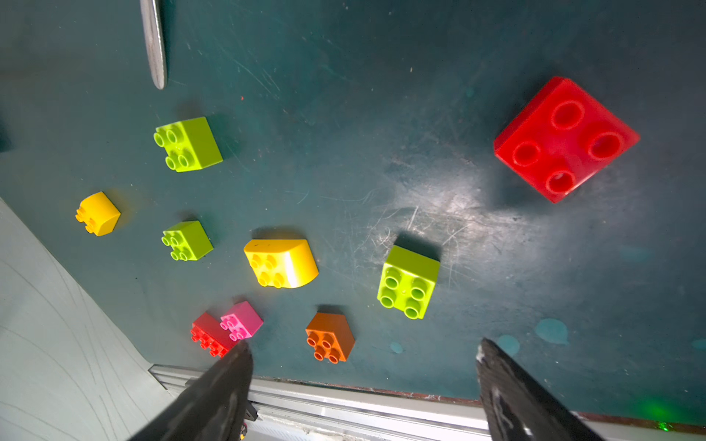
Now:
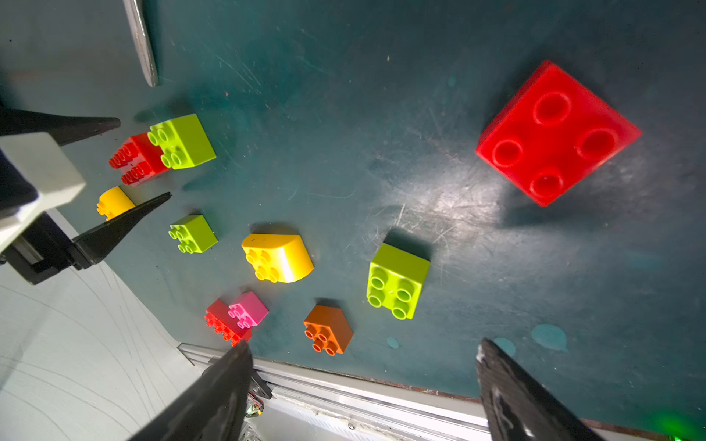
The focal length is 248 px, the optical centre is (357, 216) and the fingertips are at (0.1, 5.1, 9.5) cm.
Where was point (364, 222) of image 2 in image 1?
[376, 224]
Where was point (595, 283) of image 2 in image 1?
[594, 276]
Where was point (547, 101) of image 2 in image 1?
[563, 108]
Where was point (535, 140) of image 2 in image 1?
[552, 142]
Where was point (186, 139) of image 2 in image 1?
[195, 141]
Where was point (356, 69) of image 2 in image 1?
[379, 78]
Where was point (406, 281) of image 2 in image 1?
[420, 280]
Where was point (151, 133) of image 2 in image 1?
[158, 134]
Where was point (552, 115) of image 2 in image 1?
[566, 121]
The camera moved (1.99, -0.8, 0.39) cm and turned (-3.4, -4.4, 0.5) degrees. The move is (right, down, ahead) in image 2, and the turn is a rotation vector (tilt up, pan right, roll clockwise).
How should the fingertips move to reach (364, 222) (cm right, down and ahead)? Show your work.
Match in image 1: (376, 224)
Lens distortion: small
With the camera's turn undone = (376, 224) rotated by (3.4, 4.4, -0.5) degrees = (395, 209)
Parallax in x = 395 - 364 = 31 px
Pixels from centre = 395 - 357 = 38 px
Depth = (focal length * move right - pixels from centre * move ahead) / parallax = (248 * 1.99 - 38 * 0.39) / 31 = (493.52 - 14.82) / 31 = 478.7 / 31 = 15.4 cm
Right of the camera = (x - centre x) * depth / focal length = (364 - 357) * 15.4 / 248 = 0.4 cm
Down from the camera = (y - centre y) * depth / focal length = (222 - 216) * 15.4 / 248 = 0.4 cm
From the fingertips = (right, down, depth) - fingertips = (0.4, 0.4, 15.4) - (0.1, 5.1, 9.5) = (0.3, -4.7, 5.9) cm
Between the fingers? no
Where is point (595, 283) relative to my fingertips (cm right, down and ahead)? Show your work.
Match in image 1: (594, 276)
Lens distortion: small
With the camera's turn undone = (594, 276) rotated by (3.4, 4.4, -0.5) degrees = (630, 263)
Parallax in x = 630 - 595 = 35 px
Pixels from centre = 630 - 357 = 273 px
Depth = (focal length * move right - pixels from centre * move ahead) / parallax = (248 * 1.99 - 273 * 0.39) / 35 = (493.52 - 106.47) / 35 = 387.05 / 35 = 11.1 cm
Right of the camera ≈ 10.6 cm
Down from the camera ≈ 2.8 cm
From the fingertips = (right, down, depth) - fingertips = (10.6, 2.8, 11.1) - (0.1, 5.1, 9.5) = (10.5, -2.3, 1.6) cm
Between the fingers? no
